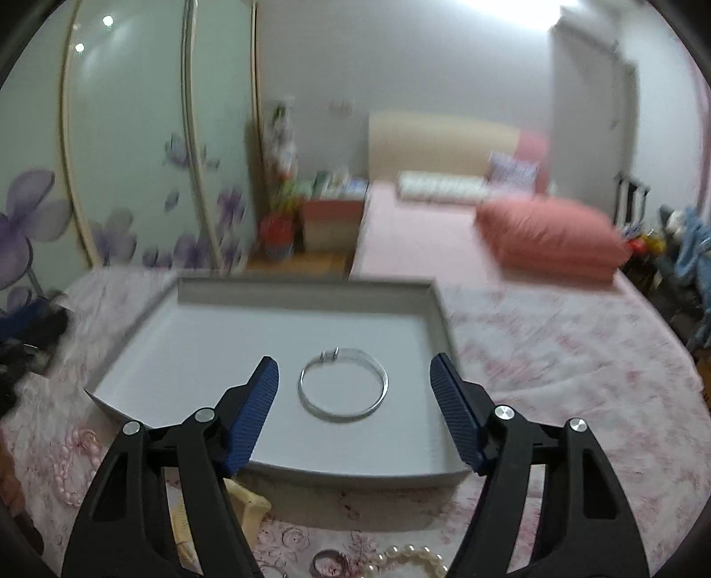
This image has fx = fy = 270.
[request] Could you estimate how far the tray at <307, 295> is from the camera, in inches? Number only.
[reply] 11.9
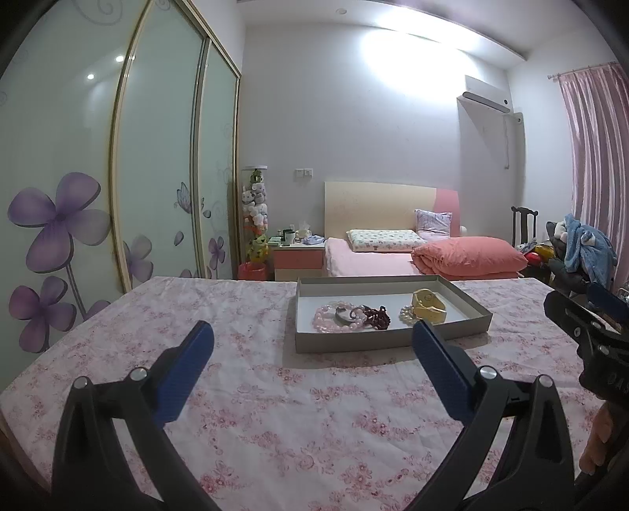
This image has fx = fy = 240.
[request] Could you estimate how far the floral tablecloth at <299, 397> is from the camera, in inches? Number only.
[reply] 9.1
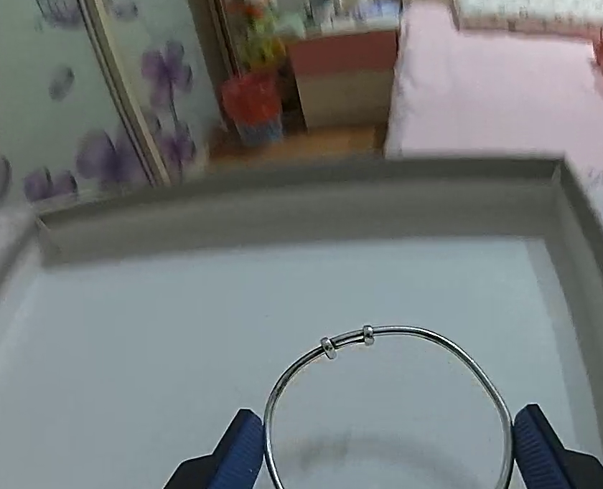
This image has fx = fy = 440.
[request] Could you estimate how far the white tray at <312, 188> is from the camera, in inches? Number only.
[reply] 8.8
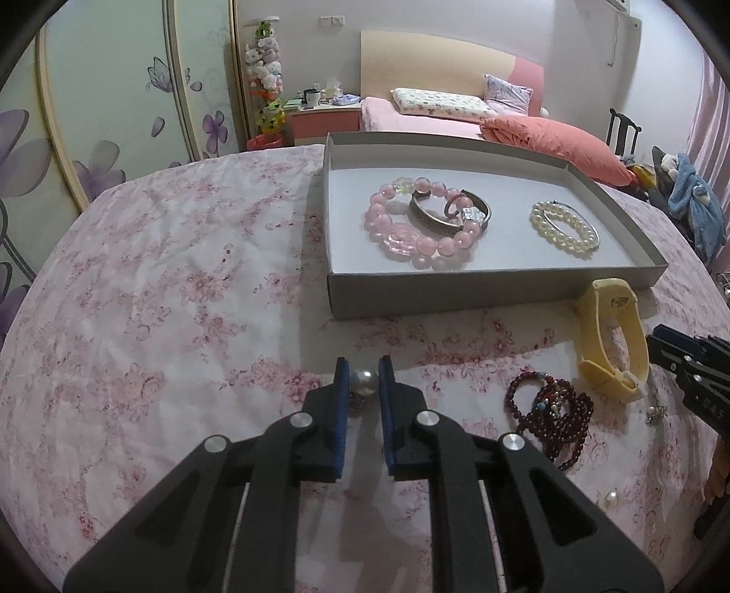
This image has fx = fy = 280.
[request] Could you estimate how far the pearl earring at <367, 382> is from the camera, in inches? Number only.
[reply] 4.7
